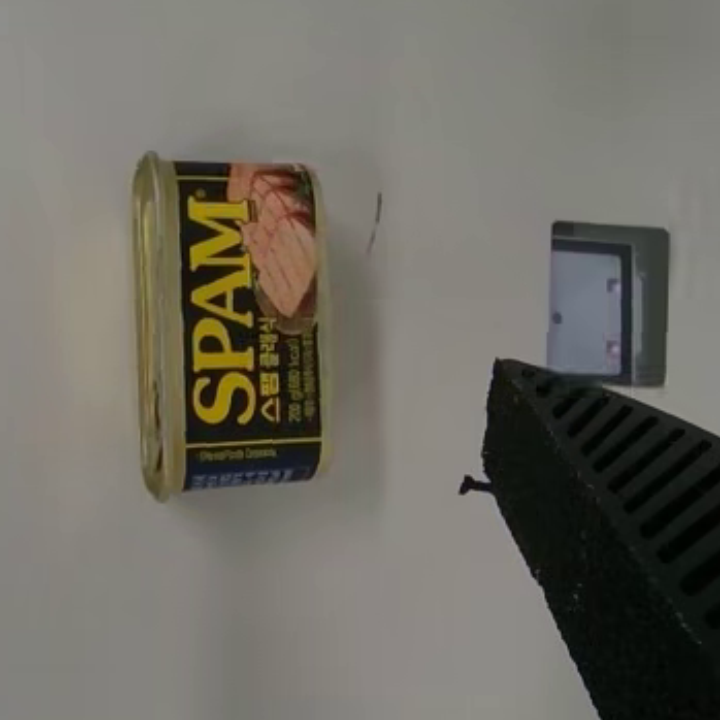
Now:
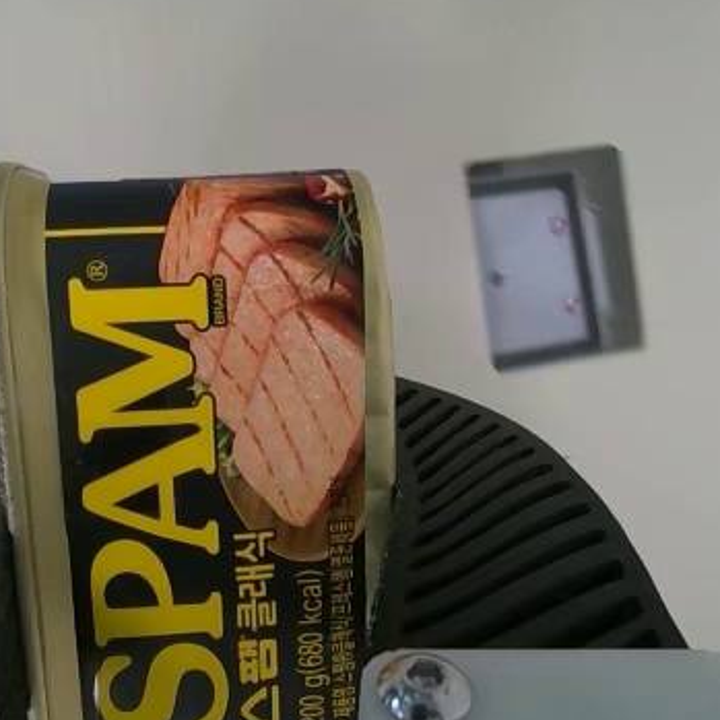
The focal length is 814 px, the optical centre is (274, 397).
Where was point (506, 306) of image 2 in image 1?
[561, 340]
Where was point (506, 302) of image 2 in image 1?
[562, 336]
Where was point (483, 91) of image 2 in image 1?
[574, 173]
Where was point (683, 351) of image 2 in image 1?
[693, 401]
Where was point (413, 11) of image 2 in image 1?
[532, 104]
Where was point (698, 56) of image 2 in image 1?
out of view
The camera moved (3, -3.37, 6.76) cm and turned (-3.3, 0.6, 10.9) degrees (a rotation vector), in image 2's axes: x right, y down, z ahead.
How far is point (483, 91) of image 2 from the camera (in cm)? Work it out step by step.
In image 1: (574, 173)
Lens distortion: small
Corrected for the turn = (574, 173) rotated by (3.3, -0.6, -10.9) degrees = (517, 70)
Disparity in x = 517 - 483 = 34 px
Pixels from centre = 517 - 274 = 243 px
Depth = (focal length * move right - pixels from centre * move ahead) / disparity = (814 * 3 - 243 * 6.76) / 34 = (2442 - 1642.68) / 34 = 799.32 / 34 = 23.5 cm
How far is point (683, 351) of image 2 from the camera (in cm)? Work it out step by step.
In image 1: (693, 401)
Lens distortion: small
Corrected for the turn = (693, 401) rotated by (3.3, -0.6, -10.9) degrees = (673, 276)
Disparity in y = 276 - 351 = -75 px
Pixels from centre = 276 - 397 = -121 px
Depth = (focal length * move down - pixels from centre * move ahead) / disparity = (814 * (-3.37) - (-121) * 6.76) / (-75) = (-2743.18 - (-817.96)) / (-75) = -1925.22 / (-75) = 25.7 cm
